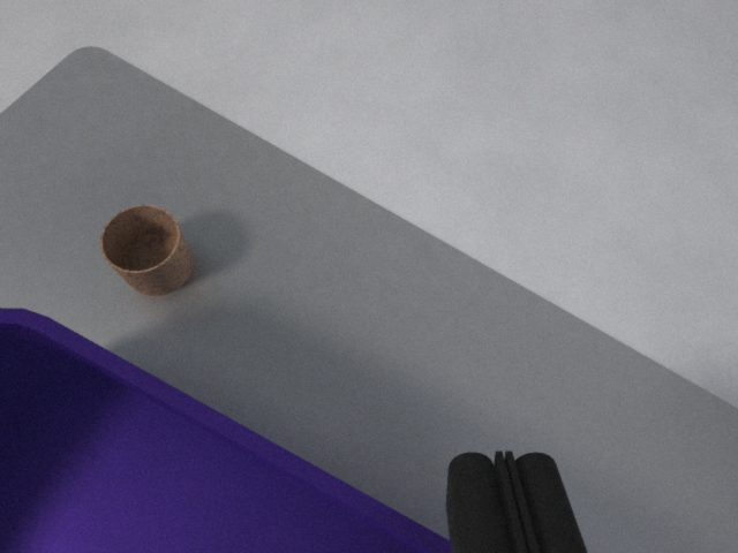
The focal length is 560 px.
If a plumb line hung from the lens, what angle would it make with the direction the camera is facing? 24 deg
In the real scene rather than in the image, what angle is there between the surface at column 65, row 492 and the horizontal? 0 deg
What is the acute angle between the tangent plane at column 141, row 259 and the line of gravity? 90 deg
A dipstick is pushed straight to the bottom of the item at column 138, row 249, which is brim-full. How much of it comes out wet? 1.0 in
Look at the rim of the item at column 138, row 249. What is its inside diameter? 1.3 in
